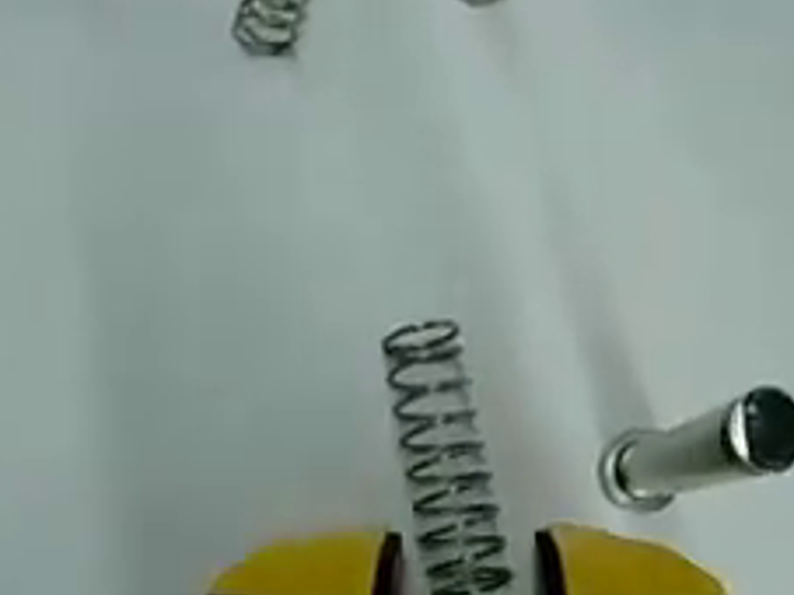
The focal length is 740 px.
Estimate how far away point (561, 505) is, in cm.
13.2
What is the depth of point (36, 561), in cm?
12.0
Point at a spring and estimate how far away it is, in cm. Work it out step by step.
Location: (431, 397)
Edges: (402, 468), (485, 451)
Size in the image = sqrt((485 - 402)**2 + (468 - 451)**2) = 85 px
True size ~ 1.6 cm
Depth = focal length * true size / size in the image = 740 * 1.6 / 85 = 13.9 cm
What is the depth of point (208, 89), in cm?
17.0
